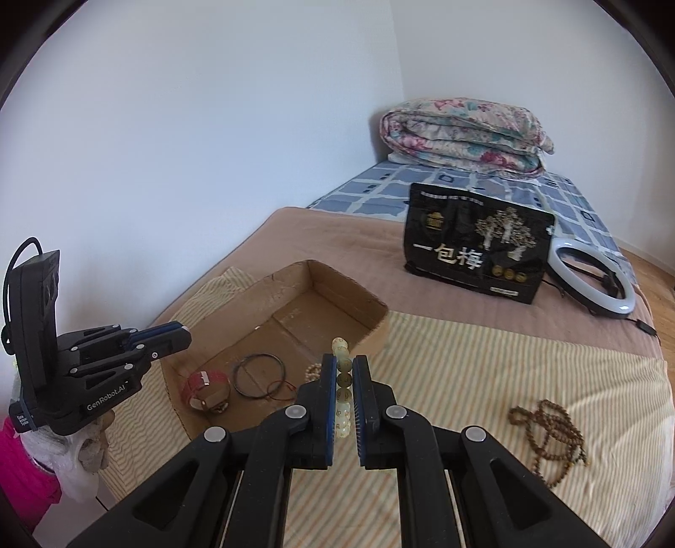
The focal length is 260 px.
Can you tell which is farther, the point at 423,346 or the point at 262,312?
the point at 262,312

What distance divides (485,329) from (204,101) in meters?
0.66

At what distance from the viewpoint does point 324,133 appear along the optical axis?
2.542 ft

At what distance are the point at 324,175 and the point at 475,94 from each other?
1.07m

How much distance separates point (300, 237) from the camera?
1.895 feet

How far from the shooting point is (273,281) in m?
0.37

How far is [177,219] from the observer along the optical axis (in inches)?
17.53

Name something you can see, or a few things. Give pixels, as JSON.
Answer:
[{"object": "white ring light", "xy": [591, 278]}, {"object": "thin dark wire bangle", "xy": [258, 373]}, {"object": "brown bead necklace", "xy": [549, 435]}, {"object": "red band", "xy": [205, 390]}]

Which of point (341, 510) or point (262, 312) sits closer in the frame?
point (341, 510)

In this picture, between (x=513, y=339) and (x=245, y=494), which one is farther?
(x=513, y=339)

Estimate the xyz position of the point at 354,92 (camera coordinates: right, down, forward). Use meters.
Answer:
(0.063, -0.721, 0.844)

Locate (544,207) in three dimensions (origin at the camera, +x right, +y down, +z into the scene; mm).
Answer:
(680, -235, 640)

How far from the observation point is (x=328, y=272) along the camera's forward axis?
360mm

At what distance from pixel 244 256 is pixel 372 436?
1.735ft

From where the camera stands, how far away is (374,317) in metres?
0.32

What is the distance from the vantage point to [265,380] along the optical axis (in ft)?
0.97

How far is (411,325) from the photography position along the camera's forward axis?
34.1cm

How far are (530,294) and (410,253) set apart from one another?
21.3 centimetres
